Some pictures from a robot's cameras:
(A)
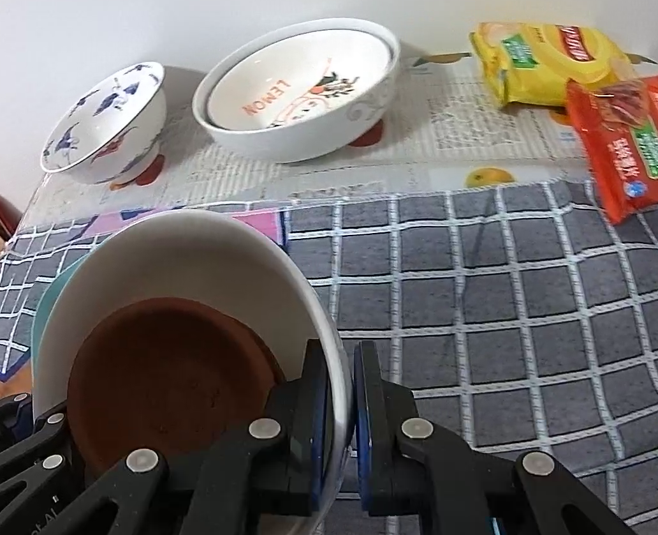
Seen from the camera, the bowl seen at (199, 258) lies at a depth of 133 mm.
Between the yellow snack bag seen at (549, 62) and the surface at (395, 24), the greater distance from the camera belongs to the surface at (395, 24).
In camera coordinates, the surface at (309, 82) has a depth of 393 mm.
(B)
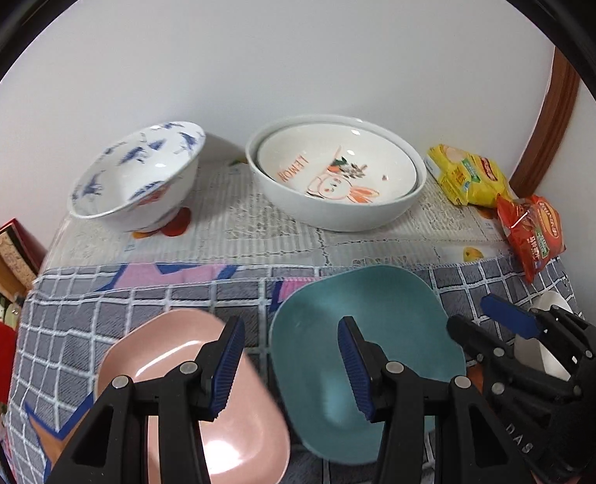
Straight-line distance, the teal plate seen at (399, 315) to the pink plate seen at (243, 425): 155 mm.
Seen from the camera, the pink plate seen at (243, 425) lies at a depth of 123 mm.
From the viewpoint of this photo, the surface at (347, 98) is 295 mm away.
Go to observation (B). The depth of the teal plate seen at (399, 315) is 192 mm.
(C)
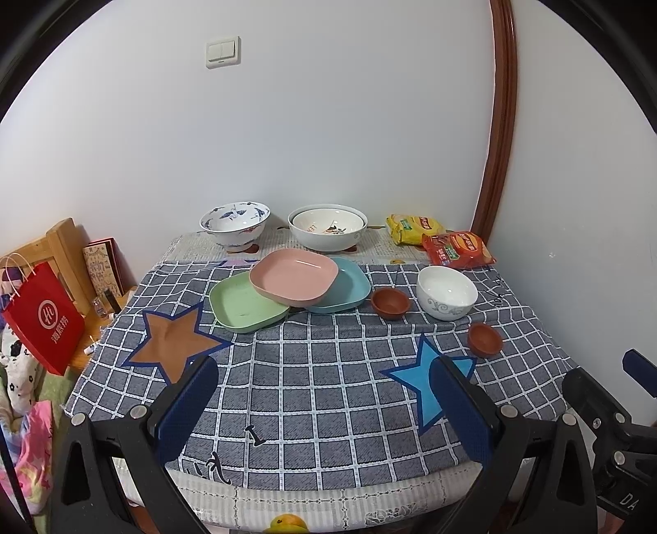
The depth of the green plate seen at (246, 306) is 446 mm.
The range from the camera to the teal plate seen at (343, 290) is 496 mm.
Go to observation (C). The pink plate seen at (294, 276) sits 465 mm from the camera.
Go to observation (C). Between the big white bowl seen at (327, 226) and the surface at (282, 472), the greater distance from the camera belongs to the big white bowl seen at (327, 226).
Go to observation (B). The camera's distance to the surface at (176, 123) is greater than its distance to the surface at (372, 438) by 139 mm.
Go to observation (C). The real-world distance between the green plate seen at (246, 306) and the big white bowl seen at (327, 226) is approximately 346 mm.
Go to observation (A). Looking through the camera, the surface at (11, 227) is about 670 mm away.
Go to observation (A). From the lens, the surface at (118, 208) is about 383 mm away.
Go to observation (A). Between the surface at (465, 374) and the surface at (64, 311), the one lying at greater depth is the surface at (465, 374).
